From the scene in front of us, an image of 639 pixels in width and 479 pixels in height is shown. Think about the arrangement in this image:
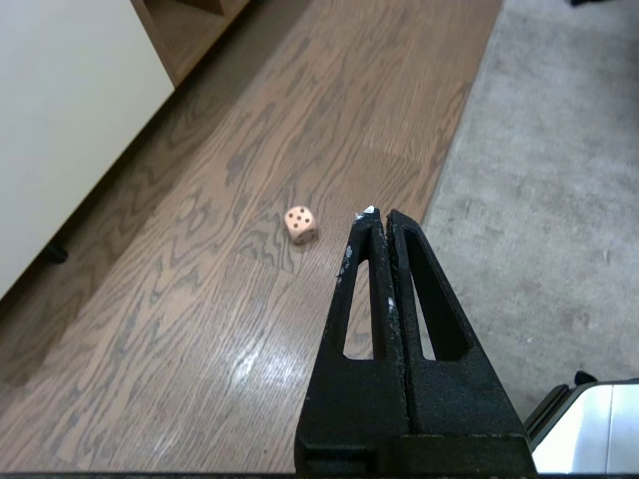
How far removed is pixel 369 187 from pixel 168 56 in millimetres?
409

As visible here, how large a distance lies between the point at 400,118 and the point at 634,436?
65.9 centimetres

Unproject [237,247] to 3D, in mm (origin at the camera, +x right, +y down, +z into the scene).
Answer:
(-147, 15, 780)

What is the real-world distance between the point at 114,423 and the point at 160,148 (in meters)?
0.504

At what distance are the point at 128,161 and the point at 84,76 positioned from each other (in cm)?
26.2

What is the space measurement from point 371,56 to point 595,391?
2.563 feet

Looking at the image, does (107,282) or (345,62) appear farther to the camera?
(345,62)

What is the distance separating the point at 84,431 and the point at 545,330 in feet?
2.387

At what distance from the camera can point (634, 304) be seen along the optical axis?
2.219 feet

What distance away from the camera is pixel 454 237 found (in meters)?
0.751

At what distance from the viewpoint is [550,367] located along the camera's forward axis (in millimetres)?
647

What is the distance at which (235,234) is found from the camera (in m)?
0.791

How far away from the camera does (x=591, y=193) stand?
76.3 centimetres

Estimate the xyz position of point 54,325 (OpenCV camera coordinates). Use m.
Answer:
(-0.443, 0.144, 0.751)

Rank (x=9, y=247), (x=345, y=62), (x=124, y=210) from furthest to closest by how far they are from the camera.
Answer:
(x=345, y=62), (x=124, y=210), (x=9, y=247)

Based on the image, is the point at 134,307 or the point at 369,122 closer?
the point at 134,307

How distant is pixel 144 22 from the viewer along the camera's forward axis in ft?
2.228

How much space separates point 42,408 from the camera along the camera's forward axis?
696mm

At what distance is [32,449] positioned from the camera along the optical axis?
26.44 inches

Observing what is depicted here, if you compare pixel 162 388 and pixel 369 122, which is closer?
pixel 162 388

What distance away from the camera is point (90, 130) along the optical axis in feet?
2.204

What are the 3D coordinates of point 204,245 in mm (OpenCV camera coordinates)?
(-205, 10, 788)

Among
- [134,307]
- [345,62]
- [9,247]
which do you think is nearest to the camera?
[9,247]
